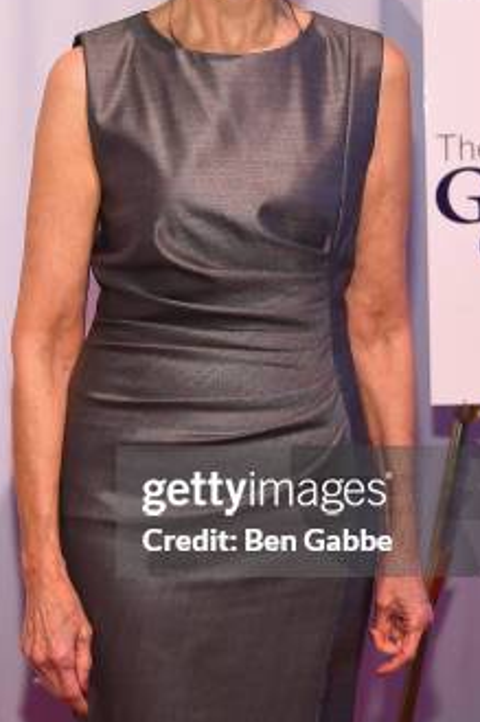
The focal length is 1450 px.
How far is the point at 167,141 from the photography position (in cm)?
186

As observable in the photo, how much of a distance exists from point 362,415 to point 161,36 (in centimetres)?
60

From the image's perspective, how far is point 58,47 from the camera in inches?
98.4

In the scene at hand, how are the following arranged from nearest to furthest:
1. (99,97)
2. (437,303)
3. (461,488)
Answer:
(99,97), (437,303), (461,488)

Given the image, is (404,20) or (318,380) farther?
(404,20)

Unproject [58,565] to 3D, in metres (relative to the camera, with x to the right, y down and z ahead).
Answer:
(-0.24, 0.27, 1.91)

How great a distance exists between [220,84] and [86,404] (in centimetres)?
46

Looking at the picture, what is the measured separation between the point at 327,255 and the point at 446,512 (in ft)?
1.99

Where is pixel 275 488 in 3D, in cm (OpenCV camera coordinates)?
(5, 17, 192)

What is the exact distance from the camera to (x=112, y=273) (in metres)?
1.91

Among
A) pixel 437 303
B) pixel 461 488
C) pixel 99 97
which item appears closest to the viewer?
pixel 99 97

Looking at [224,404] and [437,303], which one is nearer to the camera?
[224,404]

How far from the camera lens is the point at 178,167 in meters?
1.85

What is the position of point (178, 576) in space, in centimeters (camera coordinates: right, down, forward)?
(-8, 28, 191)

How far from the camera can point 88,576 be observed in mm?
1923

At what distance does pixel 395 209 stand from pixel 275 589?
0.54 m

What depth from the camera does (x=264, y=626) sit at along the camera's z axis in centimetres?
197

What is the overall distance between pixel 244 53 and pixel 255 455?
1.74 ft

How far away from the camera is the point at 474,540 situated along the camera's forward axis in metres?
3.14

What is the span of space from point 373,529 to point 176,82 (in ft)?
2.24

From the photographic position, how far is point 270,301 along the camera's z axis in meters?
1.90

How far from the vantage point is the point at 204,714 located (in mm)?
1958
